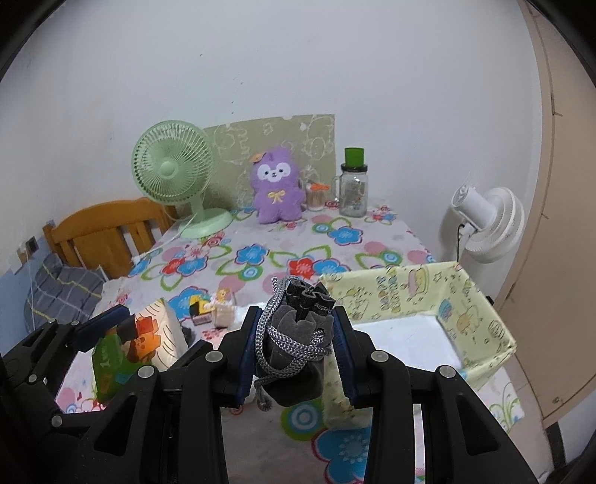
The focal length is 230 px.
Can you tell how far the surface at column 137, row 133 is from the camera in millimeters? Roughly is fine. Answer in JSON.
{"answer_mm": 569}
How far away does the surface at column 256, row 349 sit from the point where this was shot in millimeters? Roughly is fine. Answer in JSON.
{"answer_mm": 94}
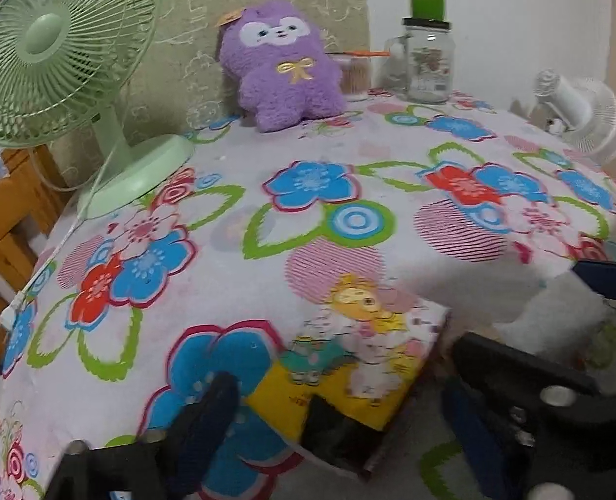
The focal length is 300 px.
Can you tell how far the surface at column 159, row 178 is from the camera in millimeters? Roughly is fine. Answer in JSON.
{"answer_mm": 303}
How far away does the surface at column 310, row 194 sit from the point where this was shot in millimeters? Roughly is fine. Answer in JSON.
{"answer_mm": 227}
